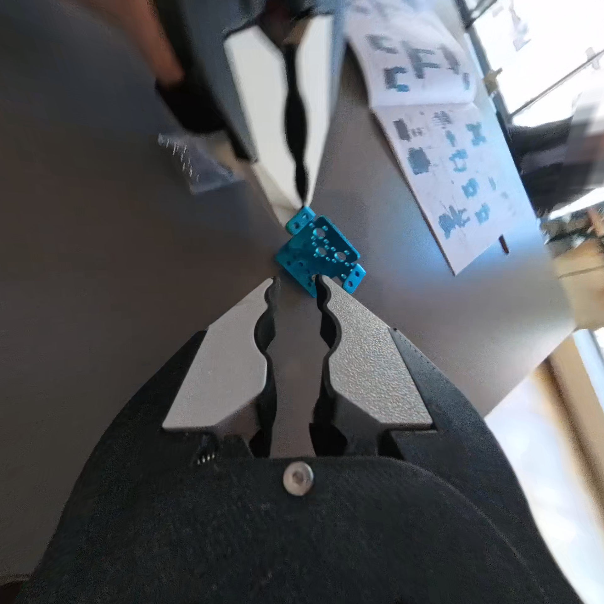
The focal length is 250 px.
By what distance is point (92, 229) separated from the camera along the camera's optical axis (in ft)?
0.434

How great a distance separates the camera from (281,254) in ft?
0.577

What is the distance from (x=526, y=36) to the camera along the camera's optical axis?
2455mm

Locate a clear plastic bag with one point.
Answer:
(202, 166)

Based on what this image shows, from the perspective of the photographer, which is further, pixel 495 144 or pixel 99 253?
pixel 495 144

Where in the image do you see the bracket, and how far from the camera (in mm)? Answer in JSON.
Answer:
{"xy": [321, 251], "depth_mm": 181}

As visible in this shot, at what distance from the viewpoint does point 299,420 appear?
16.4cm

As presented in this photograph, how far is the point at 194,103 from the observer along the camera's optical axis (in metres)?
0.108

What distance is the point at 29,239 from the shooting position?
119 millimetres

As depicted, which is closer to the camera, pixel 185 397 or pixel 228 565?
pixel 228 565

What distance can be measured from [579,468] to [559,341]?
3.543m

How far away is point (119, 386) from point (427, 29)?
0.584 meters

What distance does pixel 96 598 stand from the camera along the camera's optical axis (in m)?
0.037

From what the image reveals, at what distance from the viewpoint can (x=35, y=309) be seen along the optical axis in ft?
0.379

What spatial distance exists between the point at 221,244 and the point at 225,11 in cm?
10.4

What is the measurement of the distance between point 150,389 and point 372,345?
0.229ft

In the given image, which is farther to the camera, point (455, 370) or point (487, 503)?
point (455, 370)

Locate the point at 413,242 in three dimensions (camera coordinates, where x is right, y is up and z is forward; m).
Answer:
(0.117, 0.062, 0.266)

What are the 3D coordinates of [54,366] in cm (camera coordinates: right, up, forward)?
(-11.2, -2.9, 11.5)
